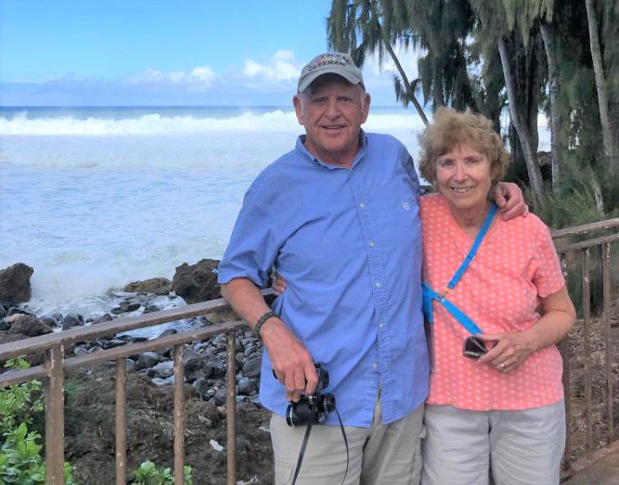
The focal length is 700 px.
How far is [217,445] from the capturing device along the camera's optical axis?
452 centimetres

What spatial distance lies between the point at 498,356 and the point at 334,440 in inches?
19.0

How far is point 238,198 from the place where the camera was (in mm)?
21547

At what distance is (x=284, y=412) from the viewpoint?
181cm

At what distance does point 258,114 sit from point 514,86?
49431 mm

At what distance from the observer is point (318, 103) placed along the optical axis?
1936mm

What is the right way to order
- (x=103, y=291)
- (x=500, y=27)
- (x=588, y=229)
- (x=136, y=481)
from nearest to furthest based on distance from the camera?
(x=588, y=229), (x=136, y=481), (x=500, y=27), (x=103, y=291)

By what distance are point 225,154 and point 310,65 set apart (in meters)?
32.7

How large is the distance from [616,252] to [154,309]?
237 inches

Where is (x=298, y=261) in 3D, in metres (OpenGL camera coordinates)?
(-0.03, -0.05, -1.85)

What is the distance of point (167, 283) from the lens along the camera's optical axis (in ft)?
37.8

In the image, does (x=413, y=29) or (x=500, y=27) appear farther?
(x=413, y=29)

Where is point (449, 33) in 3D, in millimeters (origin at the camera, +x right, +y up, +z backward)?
(2319, 3471, -11609)

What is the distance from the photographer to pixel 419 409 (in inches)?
76.3

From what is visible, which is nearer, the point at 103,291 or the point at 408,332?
the point at 408,332

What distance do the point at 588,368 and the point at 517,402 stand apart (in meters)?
1.15

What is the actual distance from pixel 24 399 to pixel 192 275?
5.52 m

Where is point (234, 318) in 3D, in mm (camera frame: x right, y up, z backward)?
(-214, -215, -1995)

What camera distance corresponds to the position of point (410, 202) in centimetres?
196

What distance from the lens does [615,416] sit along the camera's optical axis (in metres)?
3.90

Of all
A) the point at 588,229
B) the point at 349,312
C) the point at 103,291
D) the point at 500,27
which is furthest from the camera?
the point at 103,291

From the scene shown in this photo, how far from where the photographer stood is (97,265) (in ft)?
45.6

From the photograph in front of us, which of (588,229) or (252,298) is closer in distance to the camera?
(252,298)
